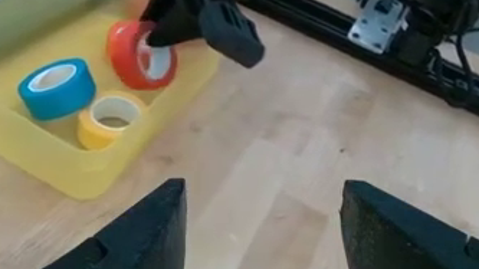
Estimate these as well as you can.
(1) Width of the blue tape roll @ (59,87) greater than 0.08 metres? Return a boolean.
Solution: false
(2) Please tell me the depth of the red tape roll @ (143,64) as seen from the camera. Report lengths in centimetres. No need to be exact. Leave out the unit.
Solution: 44
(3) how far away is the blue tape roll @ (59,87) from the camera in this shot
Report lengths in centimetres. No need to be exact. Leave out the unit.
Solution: 38
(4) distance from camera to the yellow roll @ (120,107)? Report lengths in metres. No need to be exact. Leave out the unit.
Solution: 0.42
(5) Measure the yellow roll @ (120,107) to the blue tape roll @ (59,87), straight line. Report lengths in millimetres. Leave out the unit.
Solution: 58
